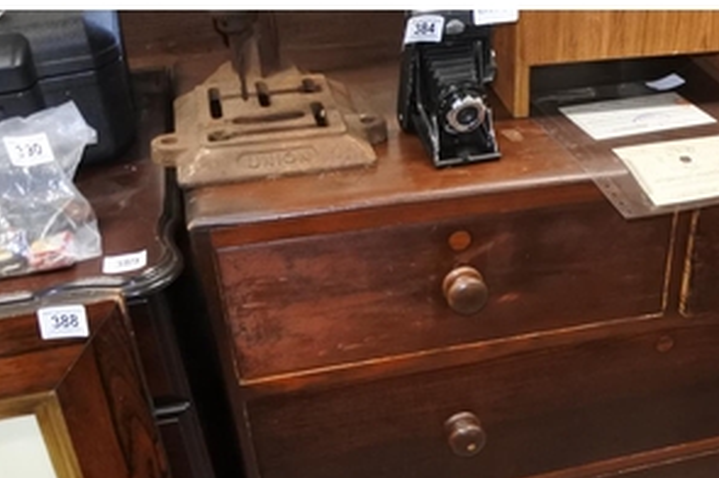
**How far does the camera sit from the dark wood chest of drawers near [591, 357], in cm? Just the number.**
171.8

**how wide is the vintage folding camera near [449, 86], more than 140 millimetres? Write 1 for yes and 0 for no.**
0

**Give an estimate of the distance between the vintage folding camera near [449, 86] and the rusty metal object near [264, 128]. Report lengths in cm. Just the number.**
21.4

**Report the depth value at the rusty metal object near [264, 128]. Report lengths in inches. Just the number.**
60.9

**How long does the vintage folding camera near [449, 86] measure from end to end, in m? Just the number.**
0.172

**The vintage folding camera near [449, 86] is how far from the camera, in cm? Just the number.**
153.8

